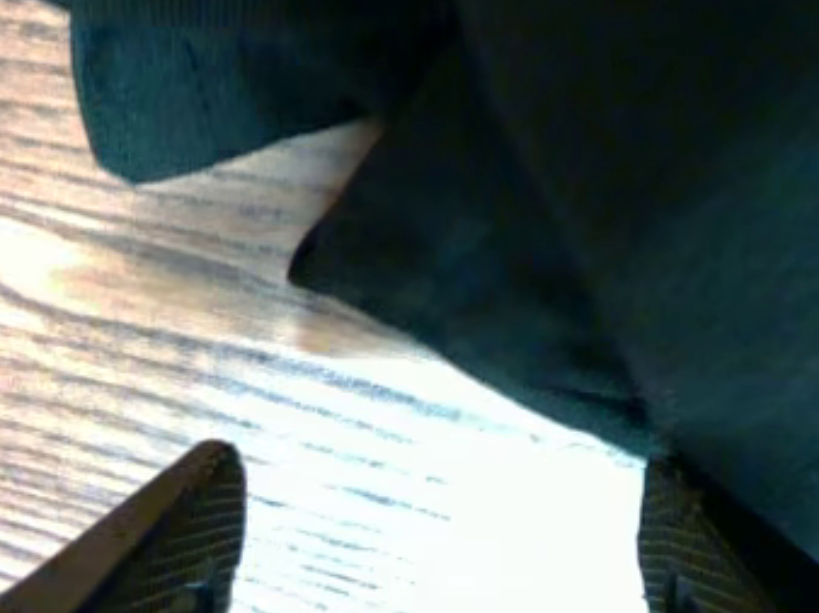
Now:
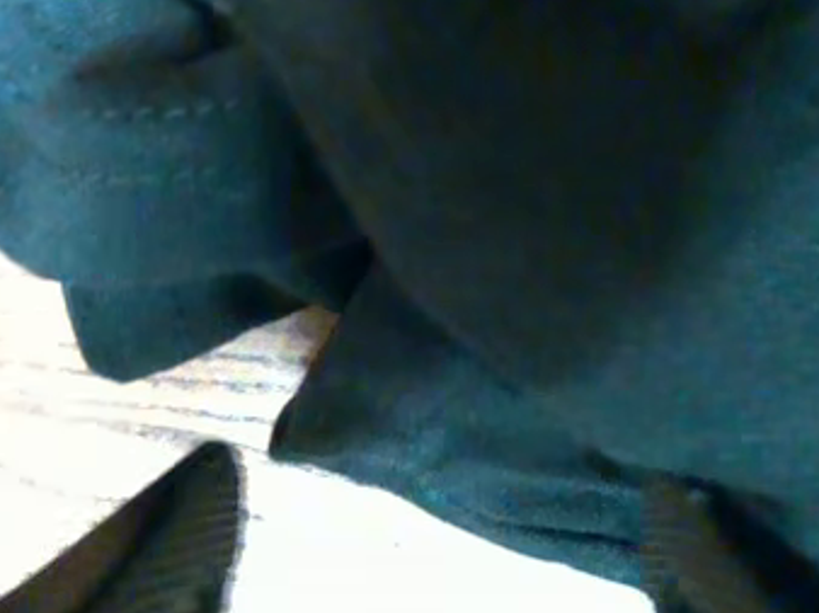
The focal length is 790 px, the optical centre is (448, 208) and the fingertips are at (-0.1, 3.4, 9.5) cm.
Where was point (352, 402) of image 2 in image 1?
[388, 228]
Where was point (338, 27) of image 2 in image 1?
out of view
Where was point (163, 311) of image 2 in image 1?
[186, 101]
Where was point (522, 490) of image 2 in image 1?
[559, 347]
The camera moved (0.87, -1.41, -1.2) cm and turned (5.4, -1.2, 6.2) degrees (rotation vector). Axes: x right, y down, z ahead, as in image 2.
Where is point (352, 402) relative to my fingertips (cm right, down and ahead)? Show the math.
Same point in image 1: (388, 228)
Lens distortion: small
Corrected for the turn = (388, 228) rotated by (-5.4, 1.2, -6.2) degrees = (411, 308)
Shift in y = 308 - 402 = -94 px
Pixels from centre = 308 - 208 = 100 px
Depth = (focal length × move down - pixels from centre × move ahead) / shift = (790 × (-1.41) - 100 × (-1.2)) / (-94) = (-1113.9 - (-120)) / (-94) = -993.9 / (-94) = 10.6 cm
Right of the camera = (x - centre x) × depth / focal length = (352 - 448) × 10.6 / 790 = -1.3 cm
Down from the camera = (y - centre y) × depth / focal length = (402 - 208) × 10.6 / 790 = 2.6 cm
From the fingertips = (right, down, depth) - fingertips = (-1.3, 2.6, 10.6) - (-0.1, 3.4, 9.5) = (-1.2, -0.8, 1.1) cm
If I closed now, would that point be between the fingertips? maybe
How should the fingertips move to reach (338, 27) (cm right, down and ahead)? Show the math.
Same point in image 1: out of view, so can't triangulate
Depth ≈ 7.8 cm
Right of the camera = (x - centre x) × depth / focal length = (338 - 448) × 7.8 / 790 = -1.1 cm
Down from the camera = (y - centre y) × depth / focal length = (27 - 208) × 7.8 / 790 = -1.8 cm
From the fingertips = (right, down, depth) - fingertips = (-1.1, -1.8, 7.8) - (-0.1, 3.4, 9.5) = (-1.0, -5.2, -1.7) cm
If I closed now, would that point be between the fingertips? no
